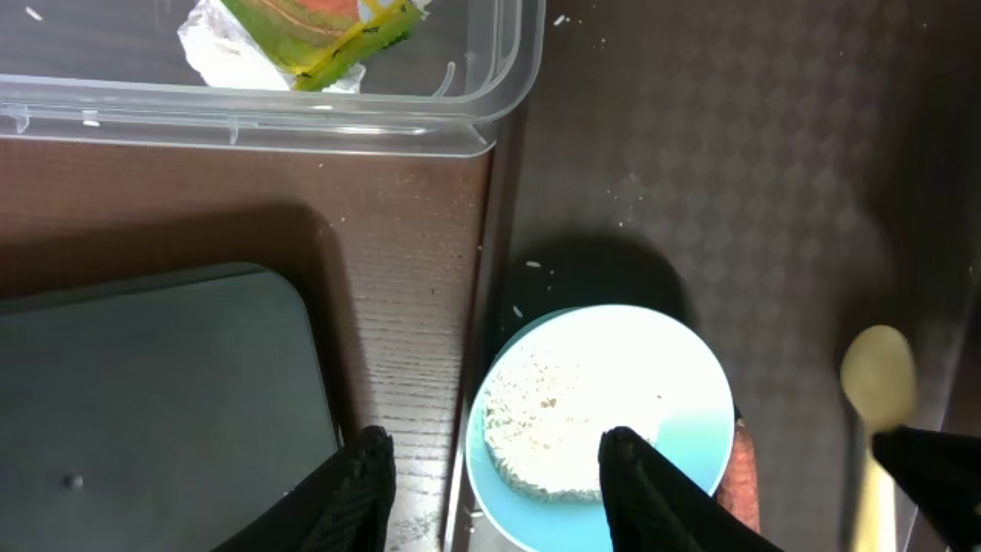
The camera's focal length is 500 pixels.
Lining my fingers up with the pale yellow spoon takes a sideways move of 213 millimeters to the right.
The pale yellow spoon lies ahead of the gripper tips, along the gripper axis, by 154 millimeters.
